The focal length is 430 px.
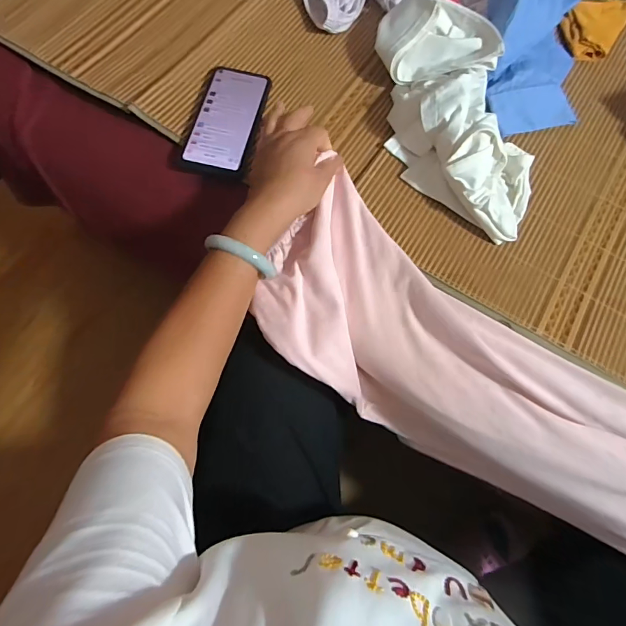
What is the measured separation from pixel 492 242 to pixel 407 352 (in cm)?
17.0

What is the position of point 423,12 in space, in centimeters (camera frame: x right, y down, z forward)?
(13.9, -37.7, 50.2)

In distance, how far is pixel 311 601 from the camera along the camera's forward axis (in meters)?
0.268

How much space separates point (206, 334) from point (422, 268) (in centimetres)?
24.3

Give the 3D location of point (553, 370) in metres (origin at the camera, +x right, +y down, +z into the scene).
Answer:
(0.248, 0.058, 0.422)

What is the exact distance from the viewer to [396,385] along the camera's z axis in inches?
18.33

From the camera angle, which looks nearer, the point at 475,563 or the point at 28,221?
the point at 475,563

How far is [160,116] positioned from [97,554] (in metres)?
0.478

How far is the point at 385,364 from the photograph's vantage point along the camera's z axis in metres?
0.462

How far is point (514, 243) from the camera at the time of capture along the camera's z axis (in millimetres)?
483

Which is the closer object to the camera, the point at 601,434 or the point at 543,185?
the point at 601,434

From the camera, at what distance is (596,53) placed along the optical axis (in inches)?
21.83

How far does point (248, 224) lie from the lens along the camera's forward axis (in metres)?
0.412

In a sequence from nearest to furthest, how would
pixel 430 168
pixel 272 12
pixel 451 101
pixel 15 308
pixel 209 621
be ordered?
pixel 209 621 → pixel 451 101 → pixel 430 168 → pixel 272 12 → pixel 15 308

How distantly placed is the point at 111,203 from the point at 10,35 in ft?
0.870

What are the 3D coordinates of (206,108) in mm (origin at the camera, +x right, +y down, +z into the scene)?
(-132, -260, 541)

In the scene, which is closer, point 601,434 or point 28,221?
point 601,434

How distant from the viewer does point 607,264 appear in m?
0.476

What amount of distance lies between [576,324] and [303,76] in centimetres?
46.6

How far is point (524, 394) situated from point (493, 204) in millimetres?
223

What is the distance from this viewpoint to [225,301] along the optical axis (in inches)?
15.90

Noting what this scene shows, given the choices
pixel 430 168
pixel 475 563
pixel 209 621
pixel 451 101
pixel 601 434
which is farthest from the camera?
pixel 475 563

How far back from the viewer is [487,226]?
47.5cm
